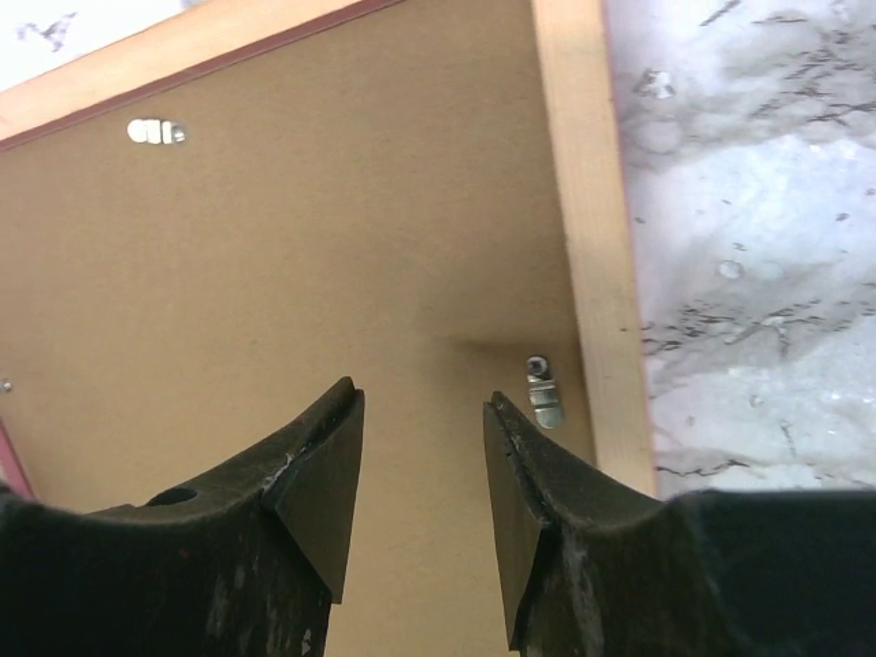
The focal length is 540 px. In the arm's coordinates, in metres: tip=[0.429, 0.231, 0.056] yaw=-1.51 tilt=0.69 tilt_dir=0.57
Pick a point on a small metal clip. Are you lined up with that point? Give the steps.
Small metal clip: at (542, 386)
Spot straight below the gripper: (466, 361)
Offset right in the image ≈ 0.027 m
Offset up in the image ≈ -0.006 m
Image right, in the arm's axes = (cos(yaw), sin(yaw)) = (cos(-1.51), sin(-1.51)) = (0.061, -0.998)
Image up, in the arm's axes = (-sin(yaw), cos(yaw)) = (0.998, 0.061)
Move = offset right × image right + offset up × image up = 0.027 × (0.061, -0.998) + (-0.006) × (0.998, 0.061) = (-0.004, -0.027) m
New position = tip + move = (0.429, 0.231) + (-0.004, -0.027) = (0.425, 0.204) m
Length of the move = √((-0.004)² + (-0.027)²) = 0.027 m
Lined up (within 0.02 m)? 0.027 ≥ 0.02, so no
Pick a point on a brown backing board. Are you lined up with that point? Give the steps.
Brown backing board: at (351, 218)
Spot straight below the gripper: (466, 361)
Offset right in the image ≈ -0.040 m
Offset up in the image ≈ 0.048 m
Image right, in the arm's axes = (cos(yaw), sin(yaw)) = (cos(-1.51), sin(-1.51)) = (0.061, -0.998)
Image up, in the arm's axes = (-sin(yaw), cos(yaw)) = (0.998, 0.061)
Move = offset right × image right + offset up × image up = -0.040 × (0.061, -0.998) + 0.048 × (0.998, 0.061) = (0.045, 0.043) m
New position = tip + move = (0.429, 0.231) + (0.045, 0.043) = (0.474, 0.274) m
Length of the move = √(0.045² + 0.043²) = 0.062 m
Lined up (within 0.02 m)? 0.062 ≥ 0.02, so no
